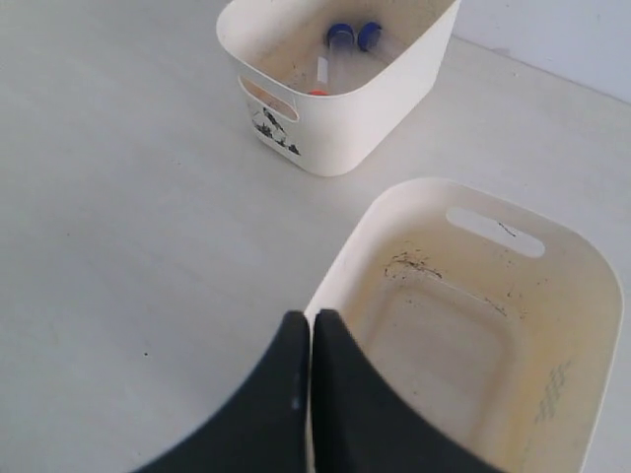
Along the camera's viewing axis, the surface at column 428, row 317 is 46.7 cm out.
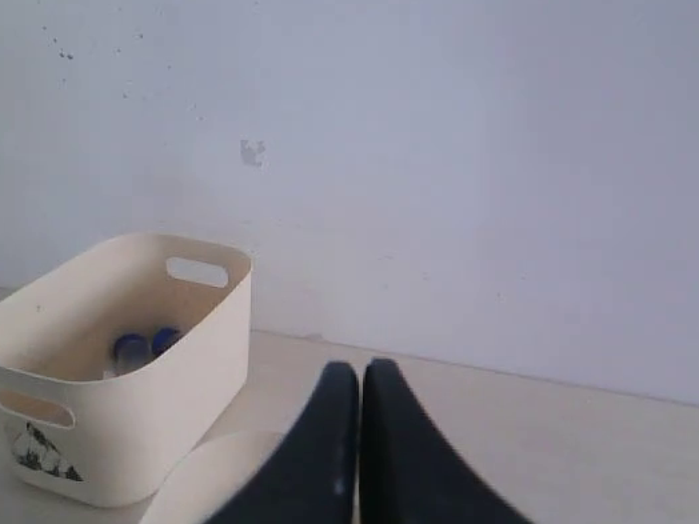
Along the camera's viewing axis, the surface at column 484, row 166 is 65.0 cm out.
